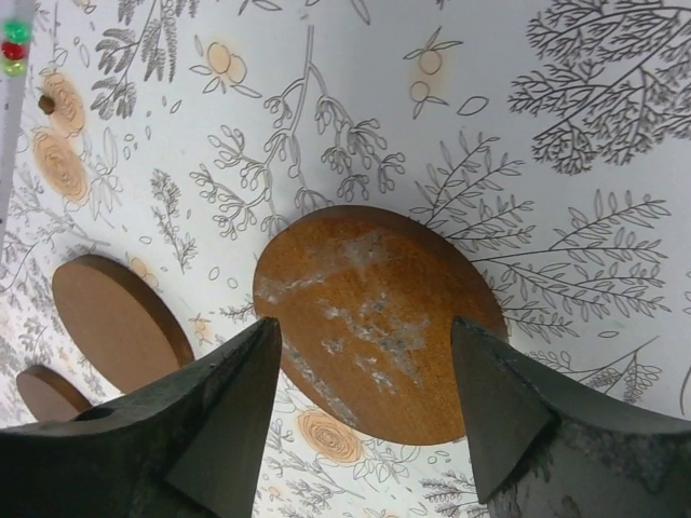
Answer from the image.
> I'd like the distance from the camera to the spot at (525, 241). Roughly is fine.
14 centimeters
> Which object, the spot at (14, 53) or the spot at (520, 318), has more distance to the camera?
the spot at (14, 53)
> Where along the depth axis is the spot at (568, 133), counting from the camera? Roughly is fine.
12 centimeters
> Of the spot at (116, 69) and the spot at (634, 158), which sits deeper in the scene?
the spot at (116, 69)
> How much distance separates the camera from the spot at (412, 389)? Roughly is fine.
18 centimeters
